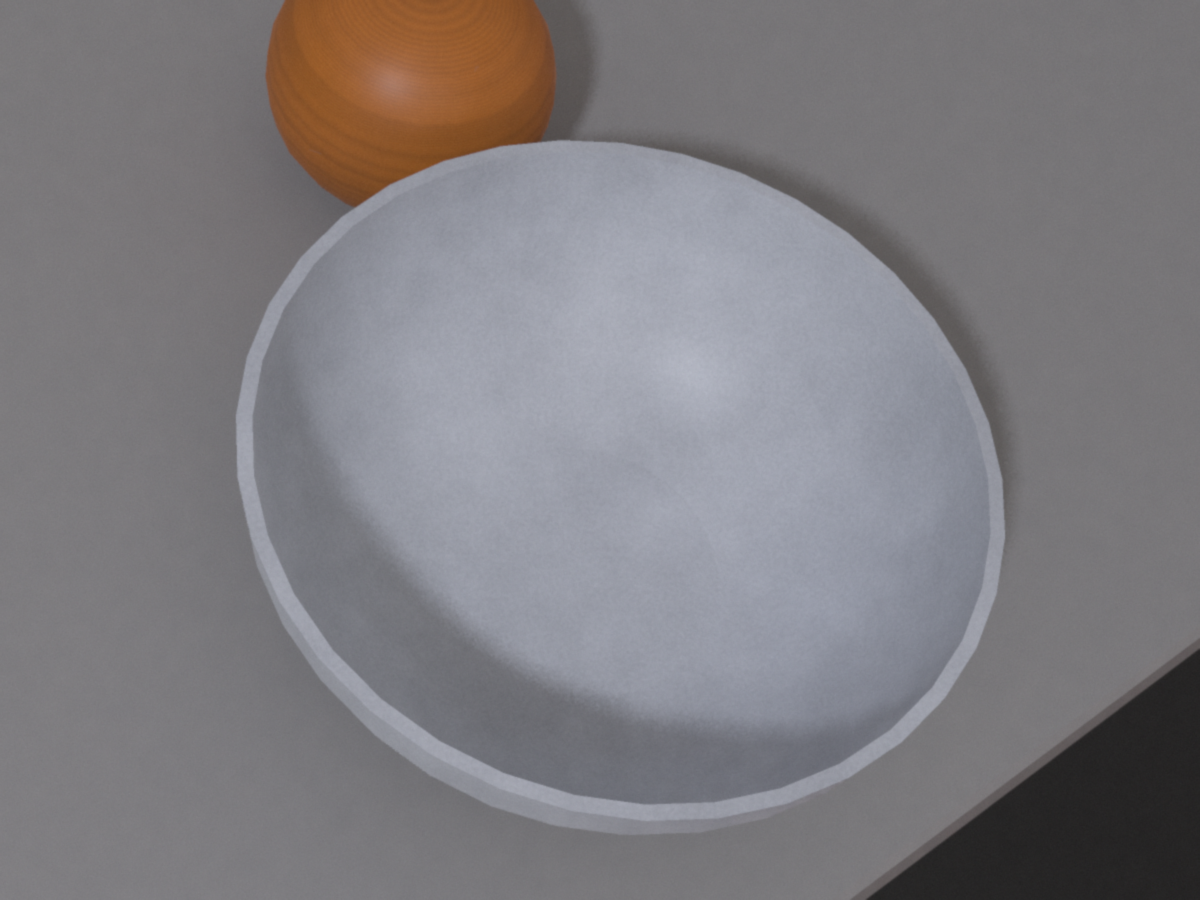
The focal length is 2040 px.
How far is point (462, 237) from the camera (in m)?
0.434
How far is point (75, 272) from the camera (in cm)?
45.3
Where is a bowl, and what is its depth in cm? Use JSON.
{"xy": [617, 487], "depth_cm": 44.8}
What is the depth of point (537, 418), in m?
0.451
